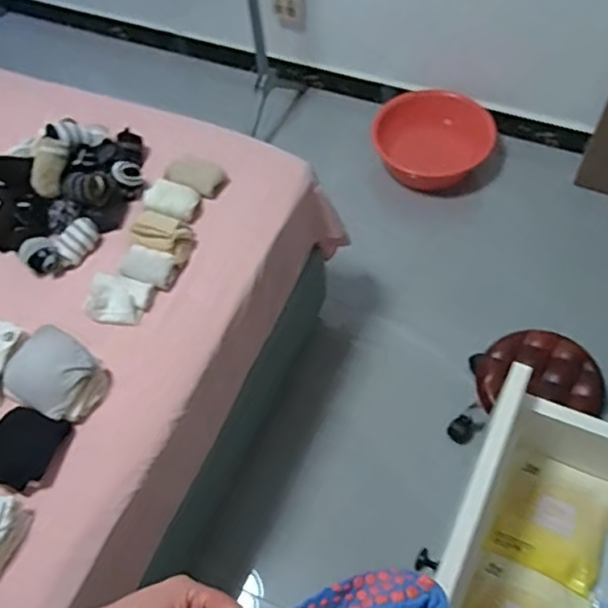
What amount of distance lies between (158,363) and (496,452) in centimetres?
63.2

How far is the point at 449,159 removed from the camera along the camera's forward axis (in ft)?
6.32

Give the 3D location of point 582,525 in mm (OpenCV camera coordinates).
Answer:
(326, 259, 720)

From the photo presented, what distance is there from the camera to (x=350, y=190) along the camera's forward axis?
213.3cm

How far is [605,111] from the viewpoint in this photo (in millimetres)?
1771

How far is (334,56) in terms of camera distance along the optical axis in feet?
7.18

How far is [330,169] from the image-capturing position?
218.9 cm

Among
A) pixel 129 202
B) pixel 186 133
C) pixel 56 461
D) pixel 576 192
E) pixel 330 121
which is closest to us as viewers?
pixel 56 461

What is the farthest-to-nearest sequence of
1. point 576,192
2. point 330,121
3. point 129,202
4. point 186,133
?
point 330,121, point 576,192, point 186,133, point 129,202

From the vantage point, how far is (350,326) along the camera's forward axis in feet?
5.99

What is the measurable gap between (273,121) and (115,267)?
4.104 feet

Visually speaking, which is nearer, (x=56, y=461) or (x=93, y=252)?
(x=56, y=461)

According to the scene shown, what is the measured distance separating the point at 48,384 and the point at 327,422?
3.083 ft

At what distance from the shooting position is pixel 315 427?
176.8 centimetres

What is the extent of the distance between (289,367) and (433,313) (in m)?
0.46

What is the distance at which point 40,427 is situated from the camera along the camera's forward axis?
1006mm

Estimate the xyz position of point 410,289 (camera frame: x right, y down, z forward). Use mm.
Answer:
(310, -36, 1875)

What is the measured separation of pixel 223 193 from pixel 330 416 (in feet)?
2.49

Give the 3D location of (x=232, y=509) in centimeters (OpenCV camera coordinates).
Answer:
(-19.8, 56.5, 169.2)

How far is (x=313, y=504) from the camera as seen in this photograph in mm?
1692

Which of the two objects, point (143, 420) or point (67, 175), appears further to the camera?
point (67, 175)

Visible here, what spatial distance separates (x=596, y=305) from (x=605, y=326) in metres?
0.07
